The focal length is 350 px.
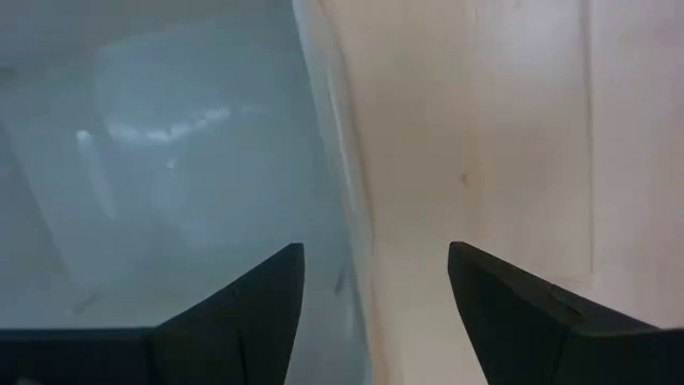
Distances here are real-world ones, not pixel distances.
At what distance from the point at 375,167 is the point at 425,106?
3.3 cm

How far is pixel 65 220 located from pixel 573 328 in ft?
0.778

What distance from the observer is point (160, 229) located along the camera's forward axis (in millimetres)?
183

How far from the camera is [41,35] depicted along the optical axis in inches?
6.49

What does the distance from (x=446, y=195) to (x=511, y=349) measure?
86mm

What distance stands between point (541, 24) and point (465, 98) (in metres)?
0.037

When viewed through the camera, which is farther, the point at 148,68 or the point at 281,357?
the point at 148,68

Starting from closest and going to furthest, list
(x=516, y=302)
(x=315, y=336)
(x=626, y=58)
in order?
(x=516, y=302), (x=626, y=58), (x=315, y=336)

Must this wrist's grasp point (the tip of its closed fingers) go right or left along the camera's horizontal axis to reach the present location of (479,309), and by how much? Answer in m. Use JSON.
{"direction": "right", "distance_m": 0.023}

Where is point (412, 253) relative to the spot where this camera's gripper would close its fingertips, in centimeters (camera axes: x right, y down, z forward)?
(2.2, 1.0, 5.4)

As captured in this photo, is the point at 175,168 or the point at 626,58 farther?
the point at 175,168

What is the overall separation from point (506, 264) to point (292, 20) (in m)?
0.122

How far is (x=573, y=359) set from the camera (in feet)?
0.184

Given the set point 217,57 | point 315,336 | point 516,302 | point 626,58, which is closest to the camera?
point 516,302

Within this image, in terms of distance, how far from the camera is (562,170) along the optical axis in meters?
0.142

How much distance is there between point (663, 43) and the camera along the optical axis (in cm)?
12.4

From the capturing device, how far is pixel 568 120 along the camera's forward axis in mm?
136

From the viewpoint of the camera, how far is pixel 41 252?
20.0 centimetres

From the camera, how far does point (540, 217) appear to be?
5.86 inches

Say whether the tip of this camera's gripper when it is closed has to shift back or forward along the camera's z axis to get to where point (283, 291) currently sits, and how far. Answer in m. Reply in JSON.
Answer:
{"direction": "back", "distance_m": 0.027}

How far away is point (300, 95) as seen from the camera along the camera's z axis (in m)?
0.150

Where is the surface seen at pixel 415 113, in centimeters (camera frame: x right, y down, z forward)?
(3.0, -3.4, 14.5)

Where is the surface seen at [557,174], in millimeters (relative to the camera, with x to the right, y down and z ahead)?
(89, -8, 142)

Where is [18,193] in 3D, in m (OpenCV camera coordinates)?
(-0.182, -0.001, 0.193)

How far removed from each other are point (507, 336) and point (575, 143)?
0.100 metres

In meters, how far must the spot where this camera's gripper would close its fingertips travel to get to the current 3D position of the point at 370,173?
0.054
